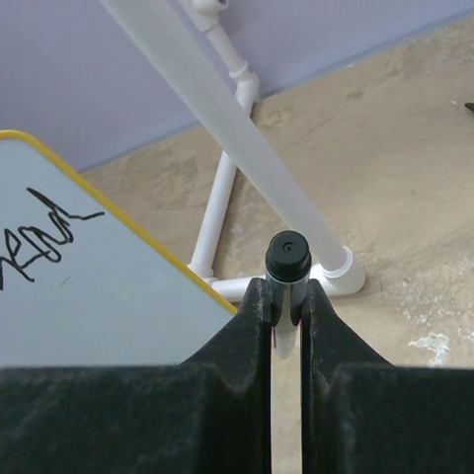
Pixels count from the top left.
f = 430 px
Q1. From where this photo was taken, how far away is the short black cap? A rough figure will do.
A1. approx. 10 cm

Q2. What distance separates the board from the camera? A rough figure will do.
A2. approx. 33 cm

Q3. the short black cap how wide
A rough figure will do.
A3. approx. 1 cm

